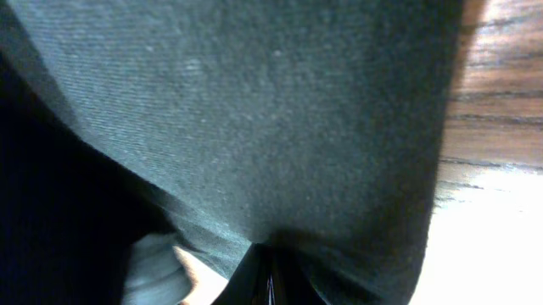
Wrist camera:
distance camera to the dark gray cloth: 7 centimeters
